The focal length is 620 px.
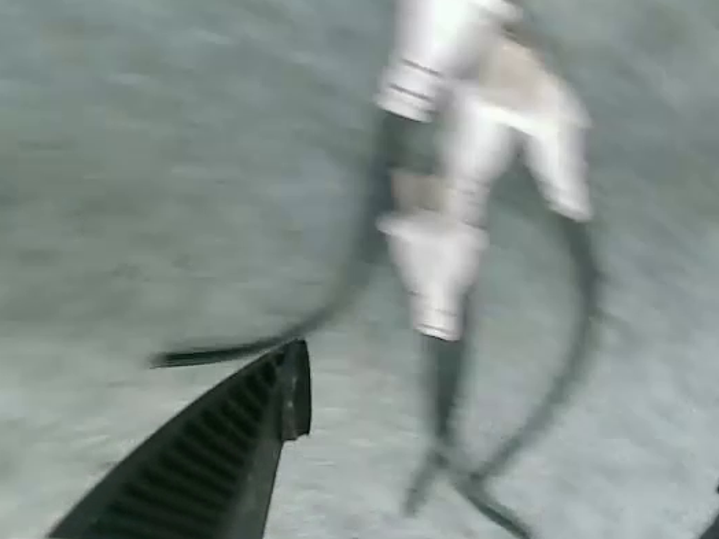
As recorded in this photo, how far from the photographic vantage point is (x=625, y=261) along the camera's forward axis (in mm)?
218

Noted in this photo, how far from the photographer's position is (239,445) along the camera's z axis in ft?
0.330

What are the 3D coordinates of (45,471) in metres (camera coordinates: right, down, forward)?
(-0.109, 0.070, 0.218)

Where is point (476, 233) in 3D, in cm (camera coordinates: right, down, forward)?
(3.9, -1.2, 20.5)

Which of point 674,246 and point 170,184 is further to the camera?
point 674,246

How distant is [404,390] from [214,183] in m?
0.102

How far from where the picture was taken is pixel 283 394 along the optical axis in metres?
0.115

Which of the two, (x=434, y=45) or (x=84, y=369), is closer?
(x=434, y=45)

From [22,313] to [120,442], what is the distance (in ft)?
0.188

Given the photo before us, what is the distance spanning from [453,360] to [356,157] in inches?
3.34

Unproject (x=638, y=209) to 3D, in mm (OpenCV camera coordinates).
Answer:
(94, -20, 209)

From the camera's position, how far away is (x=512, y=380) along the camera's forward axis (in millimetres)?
233

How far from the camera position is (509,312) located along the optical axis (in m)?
0.220

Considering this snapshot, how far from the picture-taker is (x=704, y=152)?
0.664ft

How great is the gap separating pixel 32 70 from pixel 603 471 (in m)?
0.253

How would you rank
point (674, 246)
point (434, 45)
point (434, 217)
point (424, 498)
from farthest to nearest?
point (424, 498) → point (674, 246) → point (434, 217) → point (434, 45)

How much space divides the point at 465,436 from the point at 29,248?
0.166 meters

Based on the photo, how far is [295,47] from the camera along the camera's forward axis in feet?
0.558

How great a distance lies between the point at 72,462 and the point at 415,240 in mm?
143

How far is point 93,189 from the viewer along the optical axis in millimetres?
178

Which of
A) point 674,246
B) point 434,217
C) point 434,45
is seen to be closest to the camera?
point 434,45

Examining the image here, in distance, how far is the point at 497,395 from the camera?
0.235m

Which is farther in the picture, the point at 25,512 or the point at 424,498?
the point at 424,498
